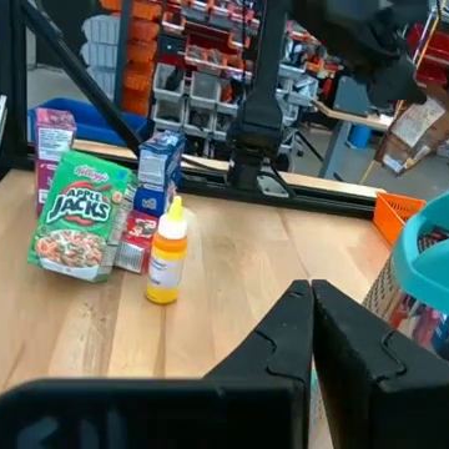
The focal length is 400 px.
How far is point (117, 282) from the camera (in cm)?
44.1
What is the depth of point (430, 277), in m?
0.22
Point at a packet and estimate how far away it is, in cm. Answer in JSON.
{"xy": [87, 205], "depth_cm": 40.4}
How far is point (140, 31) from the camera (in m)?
2.41
